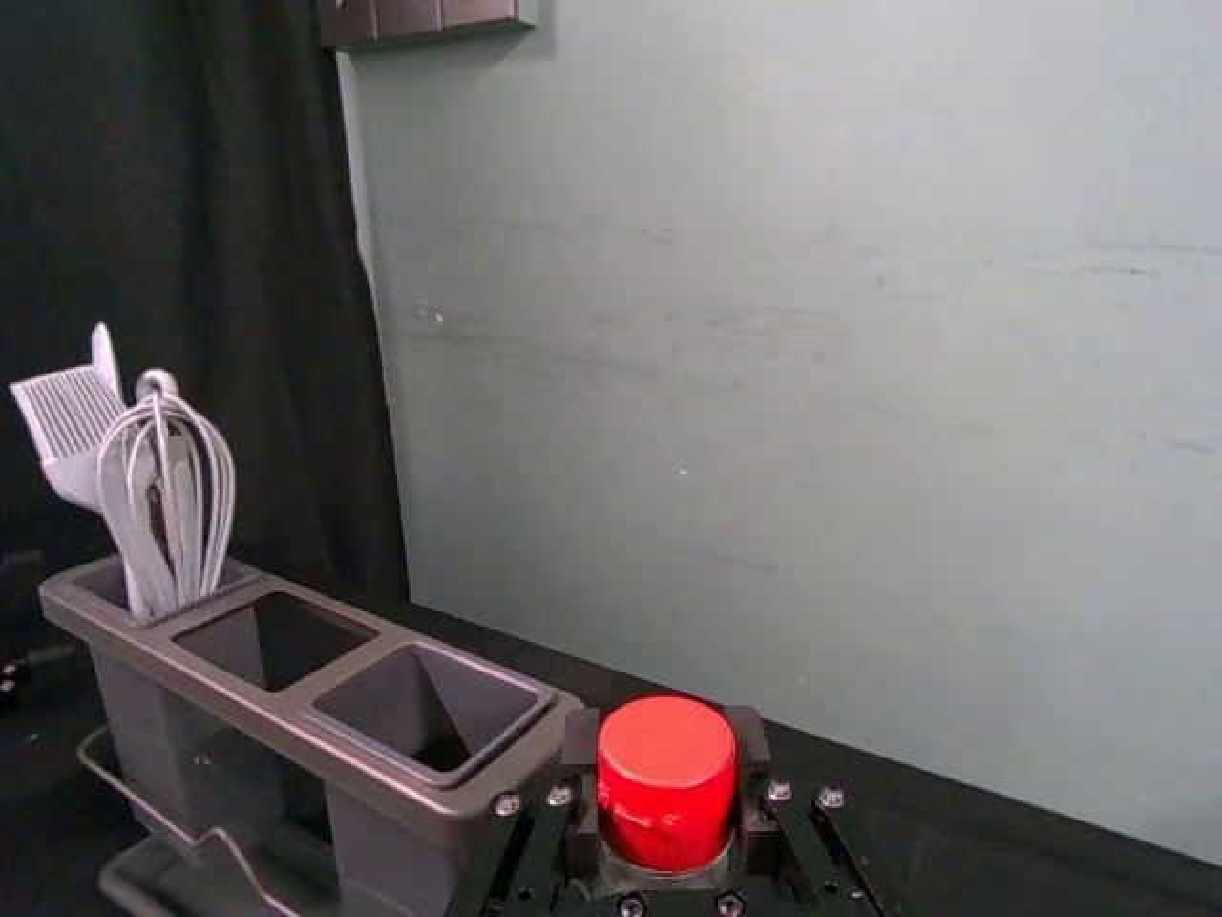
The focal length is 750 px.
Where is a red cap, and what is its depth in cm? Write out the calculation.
Position in the image: (667, 784)
Endpoints: (668, 696), (668, 874)
Size in the image = 874 - 696 = 178 px
Real size: about 3.1 cm
Depth = focal length * real size / size in the image = 750 * 3.1 / 178 = 13.1 cm
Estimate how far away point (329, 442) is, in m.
0.94
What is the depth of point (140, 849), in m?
0.35
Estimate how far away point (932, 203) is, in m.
0.61
